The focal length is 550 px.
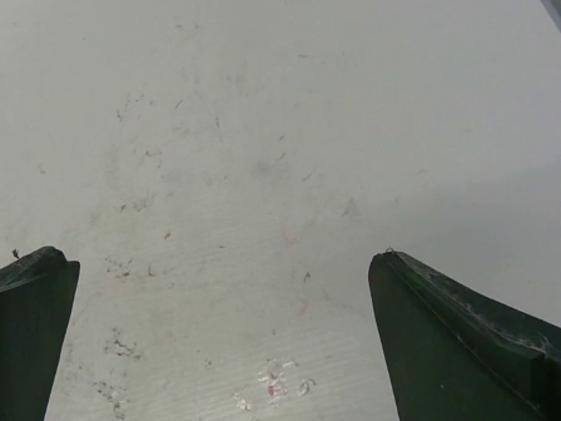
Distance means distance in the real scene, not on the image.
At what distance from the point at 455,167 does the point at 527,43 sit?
114 millimetres

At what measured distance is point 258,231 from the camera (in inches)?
15.02

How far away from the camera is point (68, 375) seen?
1.189ft

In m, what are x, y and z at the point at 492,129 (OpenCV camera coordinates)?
(0.144, -0.055, 0.382)

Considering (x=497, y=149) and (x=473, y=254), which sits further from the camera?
(x=497, y=149)

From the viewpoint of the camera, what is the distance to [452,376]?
0.098 meters

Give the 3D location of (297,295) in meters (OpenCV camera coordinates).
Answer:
(0.010, 0.055, 0.359)

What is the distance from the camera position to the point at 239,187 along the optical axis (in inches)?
15.63

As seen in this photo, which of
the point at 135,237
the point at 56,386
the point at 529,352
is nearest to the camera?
the point at 529,352

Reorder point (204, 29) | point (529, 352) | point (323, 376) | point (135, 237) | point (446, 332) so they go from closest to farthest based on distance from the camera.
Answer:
point (529, 352) < point (446, 332) < point (323, 376) < point (135, 237) < point (204, 29)

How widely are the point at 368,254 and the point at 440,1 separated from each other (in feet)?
0.710

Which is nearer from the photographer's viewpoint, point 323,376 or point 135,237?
point 323,376

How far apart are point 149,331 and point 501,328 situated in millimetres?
308

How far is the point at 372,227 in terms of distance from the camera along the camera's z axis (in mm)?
369

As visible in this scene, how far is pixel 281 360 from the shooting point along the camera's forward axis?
1.129ft

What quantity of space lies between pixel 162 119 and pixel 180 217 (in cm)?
9.0

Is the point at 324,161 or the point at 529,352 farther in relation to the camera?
the point at 324,161

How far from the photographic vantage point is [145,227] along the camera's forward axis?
398 millimetres

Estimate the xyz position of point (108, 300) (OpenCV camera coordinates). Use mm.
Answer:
(-123, 64, 379)

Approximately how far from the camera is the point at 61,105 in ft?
1.504

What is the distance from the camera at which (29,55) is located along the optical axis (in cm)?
49.1

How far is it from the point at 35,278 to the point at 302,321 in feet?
0.827

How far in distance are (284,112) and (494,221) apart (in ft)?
0.544
